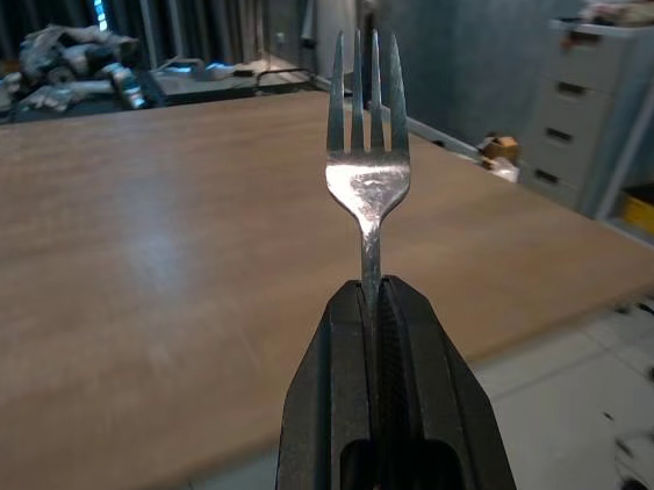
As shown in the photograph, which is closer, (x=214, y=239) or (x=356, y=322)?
(x=356, y=322)

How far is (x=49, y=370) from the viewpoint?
265 millimetres

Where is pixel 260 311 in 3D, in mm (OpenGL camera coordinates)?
(-43, -44, -313)

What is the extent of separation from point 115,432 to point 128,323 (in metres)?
0.083

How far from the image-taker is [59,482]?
0.692ft

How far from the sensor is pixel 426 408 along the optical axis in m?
0.070

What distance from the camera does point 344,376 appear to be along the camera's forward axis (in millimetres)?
74

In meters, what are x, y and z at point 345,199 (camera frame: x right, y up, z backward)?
(0.005, 0.012, -0.126)

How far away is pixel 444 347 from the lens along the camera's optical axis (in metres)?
0.082

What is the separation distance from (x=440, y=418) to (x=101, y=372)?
247mm

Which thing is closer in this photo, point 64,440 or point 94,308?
point 64,440

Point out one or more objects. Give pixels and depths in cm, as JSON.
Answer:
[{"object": "fork", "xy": [368, 179], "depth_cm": 12.7}]

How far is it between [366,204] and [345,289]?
0.029 meters

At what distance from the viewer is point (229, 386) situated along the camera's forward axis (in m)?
0.259

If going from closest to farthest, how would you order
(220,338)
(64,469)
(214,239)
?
(64,469) < (220,338) < (214,239)

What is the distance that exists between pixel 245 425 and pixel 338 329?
0.580ft

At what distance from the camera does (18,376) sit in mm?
262

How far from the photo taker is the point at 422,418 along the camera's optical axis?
6.9 centimetres
